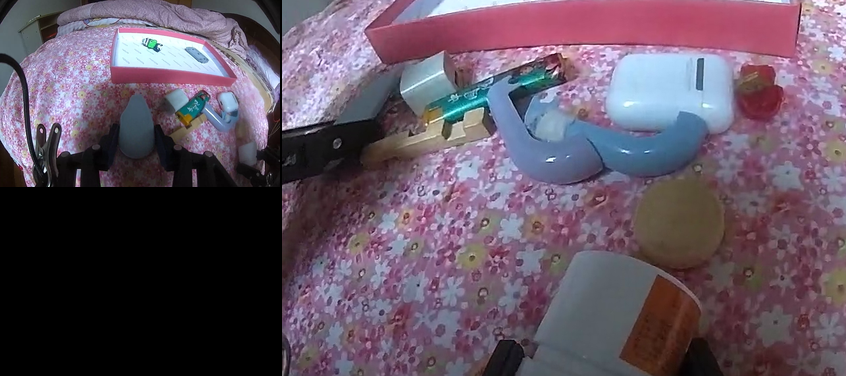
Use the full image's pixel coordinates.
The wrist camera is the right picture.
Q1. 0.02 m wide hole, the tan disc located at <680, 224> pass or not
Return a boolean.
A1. False

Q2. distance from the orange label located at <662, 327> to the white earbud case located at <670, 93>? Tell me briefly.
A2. Around 0.101 m, point to point.

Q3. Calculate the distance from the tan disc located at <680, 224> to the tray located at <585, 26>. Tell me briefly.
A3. They're about 0.131 m apart.

